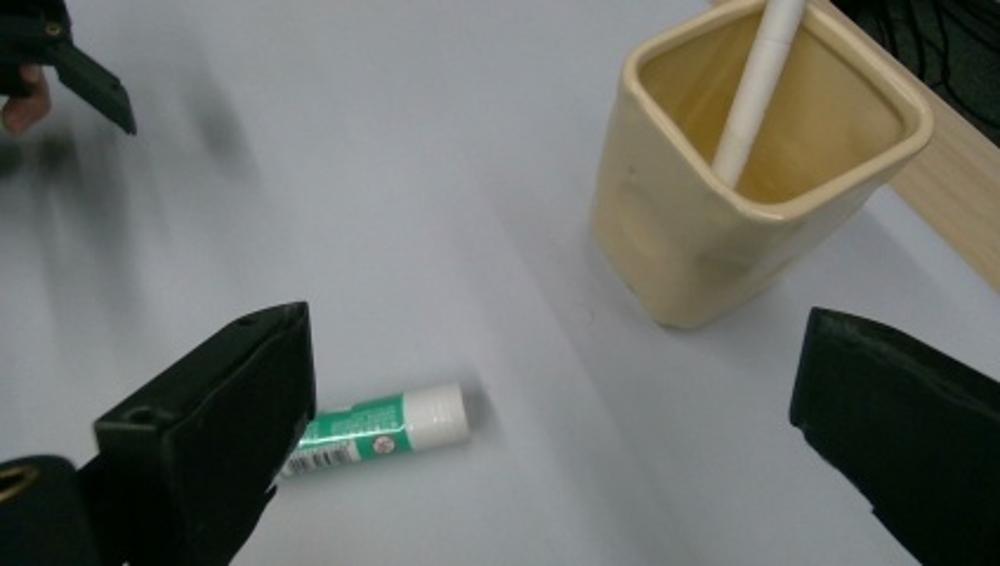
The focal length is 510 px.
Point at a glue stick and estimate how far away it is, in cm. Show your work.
Location: (411, 420)
Endpoints: (365, 405), (376, 458)
Apparent size = sqrt((376 - 365)^2 + (458 - 405)^2) = 54 px
Real size ≈ 2.3 cm
Depth = focal length * real size / apparent size = 510 * 2.3 / 54 = 21.7 cm
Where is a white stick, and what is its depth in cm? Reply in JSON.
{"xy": [758, 79], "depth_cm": 18.5}
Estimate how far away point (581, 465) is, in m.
0.224
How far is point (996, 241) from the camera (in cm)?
28.4
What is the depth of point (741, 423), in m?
0.228
